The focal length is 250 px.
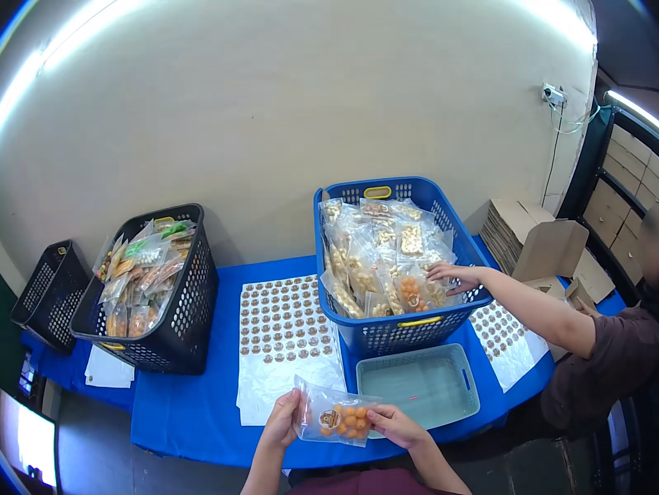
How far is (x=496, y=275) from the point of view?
0.46 m

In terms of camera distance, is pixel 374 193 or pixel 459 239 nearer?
pixel 459 239

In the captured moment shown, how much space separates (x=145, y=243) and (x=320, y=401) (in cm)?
73.4

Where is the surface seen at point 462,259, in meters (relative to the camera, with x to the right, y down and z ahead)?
(0.403, 0.036, 0.691)

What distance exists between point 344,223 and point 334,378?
18.98 inches

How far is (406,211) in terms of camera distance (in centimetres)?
84.1

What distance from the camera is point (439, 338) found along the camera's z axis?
650mm

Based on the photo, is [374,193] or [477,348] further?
[374,193]

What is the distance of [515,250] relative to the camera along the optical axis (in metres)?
0.87

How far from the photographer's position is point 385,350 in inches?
26.23

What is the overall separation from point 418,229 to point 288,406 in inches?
24.67

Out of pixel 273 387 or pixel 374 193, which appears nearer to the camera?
pixel 273 387

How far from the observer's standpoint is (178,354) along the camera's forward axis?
0.57 meters

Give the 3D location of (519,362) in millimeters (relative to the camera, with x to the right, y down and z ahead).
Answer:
(670, 405, 635)

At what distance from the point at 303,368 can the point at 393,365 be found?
0.27 metres

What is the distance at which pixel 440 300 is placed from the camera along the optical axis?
646mm

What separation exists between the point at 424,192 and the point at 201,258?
2.663ft

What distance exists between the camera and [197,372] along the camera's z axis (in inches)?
26.13

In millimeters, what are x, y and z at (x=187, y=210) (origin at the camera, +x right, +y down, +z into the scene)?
(-542, -141, 845)

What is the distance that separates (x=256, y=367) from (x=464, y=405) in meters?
0.64

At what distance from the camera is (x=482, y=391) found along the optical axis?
0.53 metres
